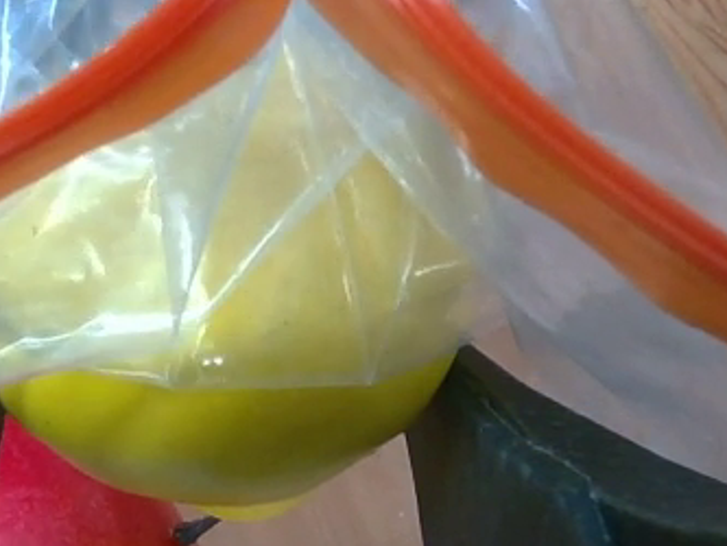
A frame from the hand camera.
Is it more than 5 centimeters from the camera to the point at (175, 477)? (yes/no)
Yes.
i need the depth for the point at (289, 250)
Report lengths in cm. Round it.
The camera is 9 centimeters from the point at (289, 250).
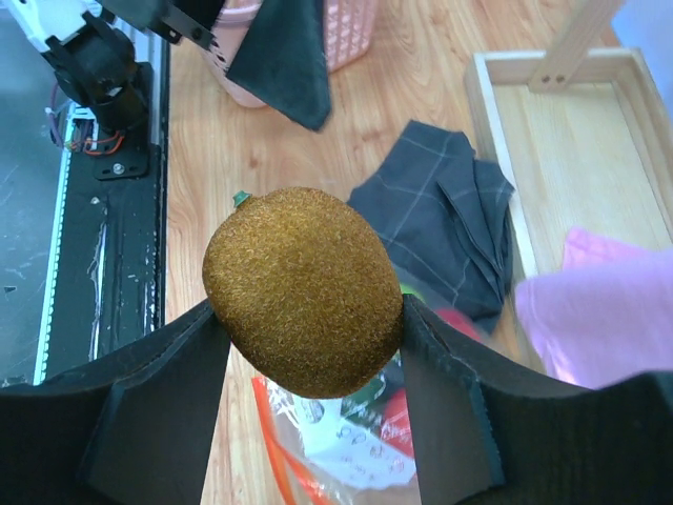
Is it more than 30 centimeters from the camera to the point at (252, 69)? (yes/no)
No.
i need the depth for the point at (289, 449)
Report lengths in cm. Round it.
The camera is 34 centimeters from the point at (289, 449).
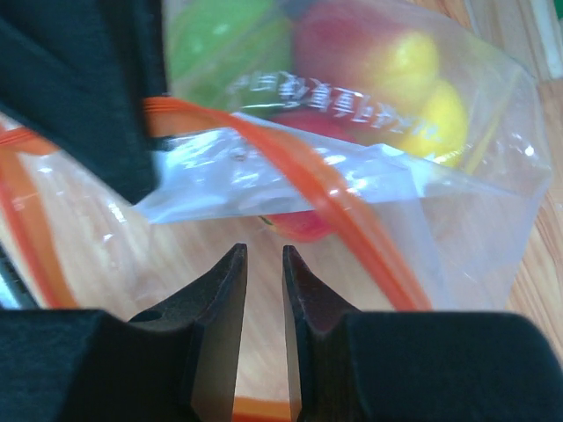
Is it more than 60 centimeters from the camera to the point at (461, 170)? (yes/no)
No.
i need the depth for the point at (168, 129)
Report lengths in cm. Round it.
The camera is 10 centimeters from the point at (168, 129).
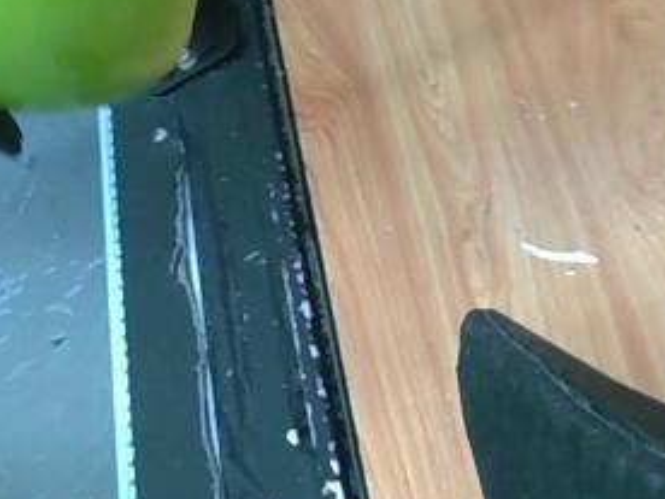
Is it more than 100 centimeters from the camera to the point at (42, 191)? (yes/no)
No.
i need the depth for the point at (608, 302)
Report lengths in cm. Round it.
The camera is 40 centimeters from the point at (608, 302).
